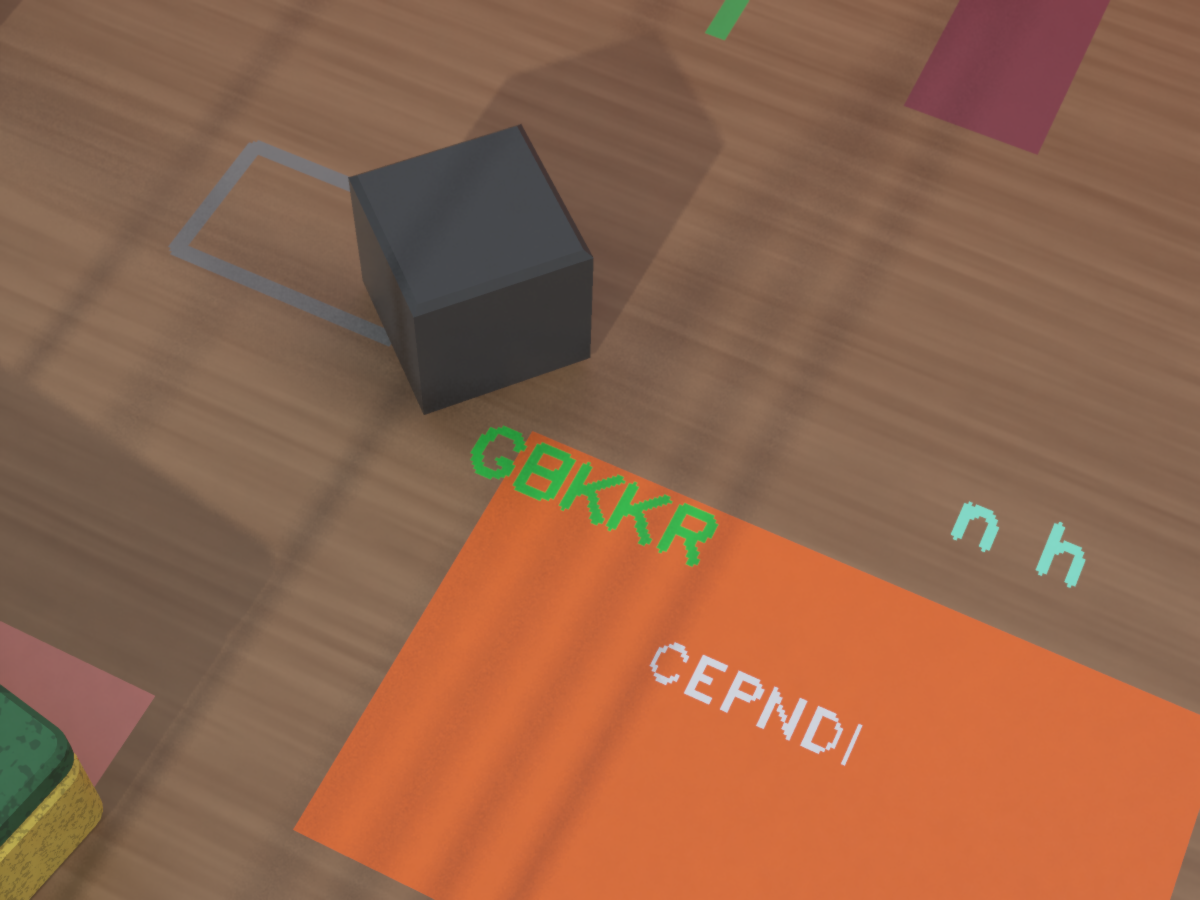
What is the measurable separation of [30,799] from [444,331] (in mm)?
87

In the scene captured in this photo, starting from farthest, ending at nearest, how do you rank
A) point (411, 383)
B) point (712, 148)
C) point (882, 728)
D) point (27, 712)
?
point (712, 148) > point (411, 383) > point (882, 728) > point (27, 712)

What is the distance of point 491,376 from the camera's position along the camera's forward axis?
0.923 ft

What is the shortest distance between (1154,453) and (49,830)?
170 mm

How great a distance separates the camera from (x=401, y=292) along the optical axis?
0.864 ft

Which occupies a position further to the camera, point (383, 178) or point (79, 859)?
point (383, 178)

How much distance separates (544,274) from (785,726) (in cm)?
7.3

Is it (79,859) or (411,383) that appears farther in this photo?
(411,383)

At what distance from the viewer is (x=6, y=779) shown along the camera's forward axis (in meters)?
0.225

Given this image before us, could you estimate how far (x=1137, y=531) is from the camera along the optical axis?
0.276 meters

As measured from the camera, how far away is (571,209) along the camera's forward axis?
306mm

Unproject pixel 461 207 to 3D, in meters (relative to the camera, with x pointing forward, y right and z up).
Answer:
(0.270, -0.020, 0.036)

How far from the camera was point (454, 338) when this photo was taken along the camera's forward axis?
26.9 cm

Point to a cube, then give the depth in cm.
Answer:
(473, 267), 26.4 cm

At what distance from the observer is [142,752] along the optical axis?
25.4cm

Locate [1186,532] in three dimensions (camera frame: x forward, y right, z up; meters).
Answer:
(0.276, 0.088, -0.012)

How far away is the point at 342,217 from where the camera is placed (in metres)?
0.304

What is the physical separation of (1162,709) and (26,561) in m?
0.165
